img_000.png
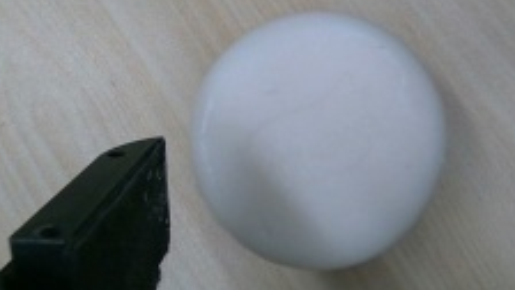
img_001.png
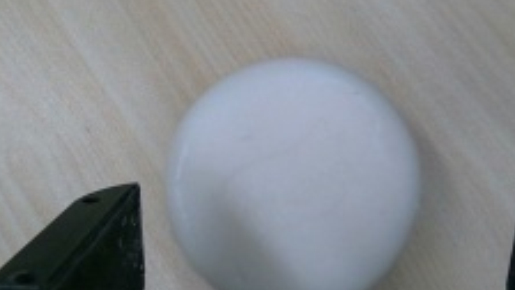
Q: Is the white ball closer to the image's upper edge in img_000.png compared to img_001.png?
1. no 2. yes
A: 2
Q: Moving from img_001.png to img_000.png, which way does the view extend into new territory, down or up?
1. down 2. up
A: 1
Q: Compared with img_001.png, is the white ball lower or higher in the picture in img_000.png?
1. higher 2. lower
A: 1
